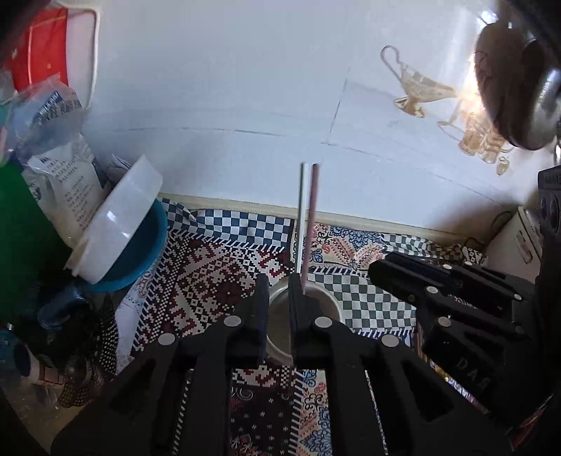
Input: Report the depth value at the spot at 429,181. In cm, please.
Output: 30.3
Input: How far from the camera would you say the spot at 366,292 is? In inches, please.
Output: 12.6
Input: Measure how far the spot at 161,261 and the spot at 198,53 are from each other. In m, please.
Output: 0.301
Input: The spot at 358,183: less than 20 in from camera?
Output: yep
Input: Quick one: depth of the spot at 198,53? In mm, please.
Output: 176
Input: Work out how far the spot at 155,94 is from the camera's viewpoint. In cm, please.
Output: 20.9
